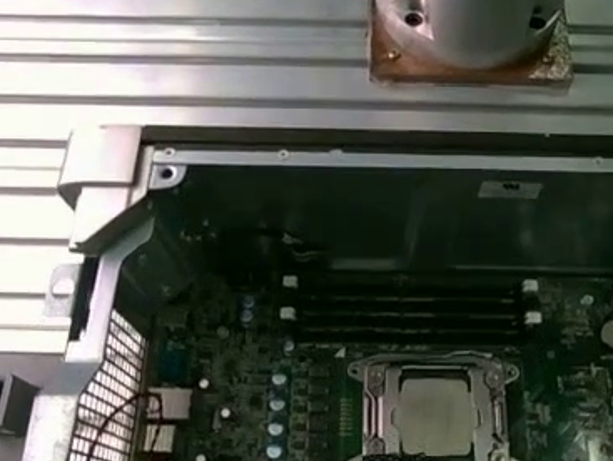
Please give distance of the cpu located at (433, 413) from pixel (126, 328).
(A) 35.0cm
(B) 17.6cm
(B) 17.6cm
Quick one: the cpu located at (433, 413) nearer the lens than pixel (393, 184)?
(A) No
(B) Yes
(A) No
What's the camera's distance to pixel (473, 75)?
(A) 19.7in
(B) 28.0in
(A) 19.7in
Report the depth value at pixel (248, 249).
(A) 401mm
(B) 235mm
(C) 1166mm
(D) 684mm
(A) 401mm
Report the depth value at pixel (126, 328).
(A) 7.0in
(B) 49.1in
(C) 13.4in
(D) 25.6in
(C) 13.4in
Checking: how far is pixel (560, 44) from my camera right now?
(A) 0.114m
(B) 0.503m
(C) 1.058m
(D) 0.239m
(B) 0.503m
